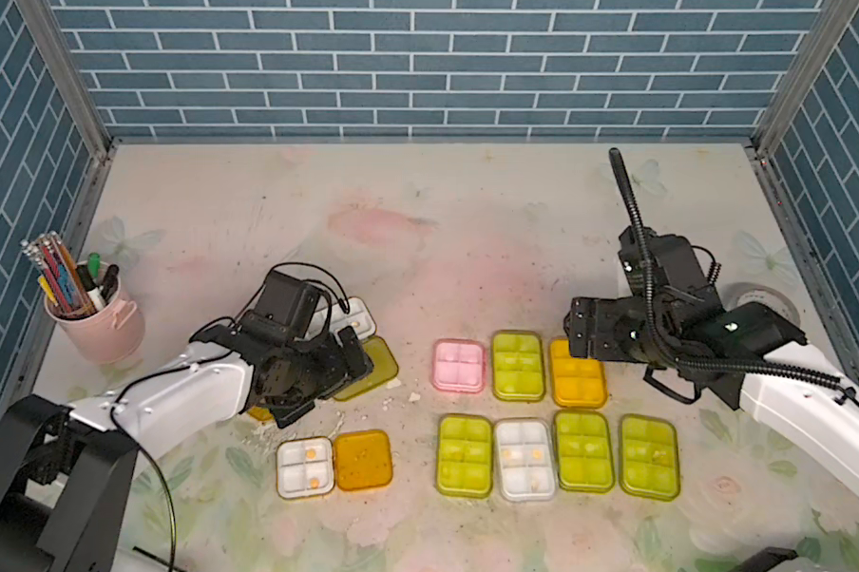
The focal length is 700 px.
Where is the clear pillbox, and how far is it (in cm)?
(524, 448), 88.0 cm
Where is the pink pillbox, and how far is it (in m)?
(456, 367), 0.949 m
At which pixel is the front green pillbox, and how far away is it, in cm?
(465, 441), 88.2 cm
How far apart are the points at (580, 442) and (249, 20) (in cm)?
77.3
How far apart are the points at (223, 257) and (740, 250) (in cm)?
81.0
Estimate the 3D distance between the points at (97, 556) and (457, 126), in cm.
93.0
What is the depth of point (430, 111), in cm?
122.8
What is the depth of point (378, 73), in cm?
116.1
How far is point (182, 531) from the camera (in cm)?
82.7
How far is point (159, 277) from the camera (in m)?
1.062
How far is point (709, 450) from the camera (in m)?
0.890
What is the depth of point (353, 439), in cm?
90.1
